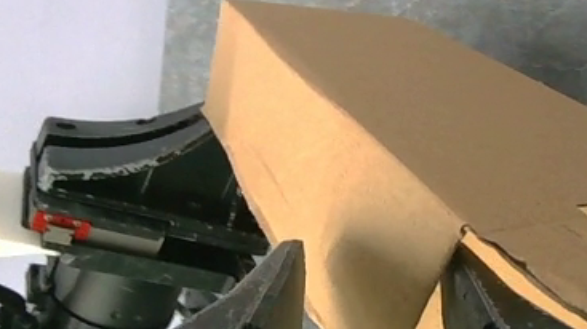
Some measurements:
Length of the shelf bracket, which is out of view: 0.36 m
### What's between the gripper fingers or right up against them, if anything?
A brown cardboard box

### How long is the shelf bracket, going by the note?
0.36 m

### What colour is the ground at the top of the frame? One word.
Grey

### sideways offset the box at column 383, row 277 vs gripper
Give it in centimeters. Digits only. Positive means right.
0.3

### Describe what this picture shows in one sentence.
A close-up of a brown cardboard box with dark gripper fingers at its lower edge, next to a scuffed black object with a small red part, on a grey surface.

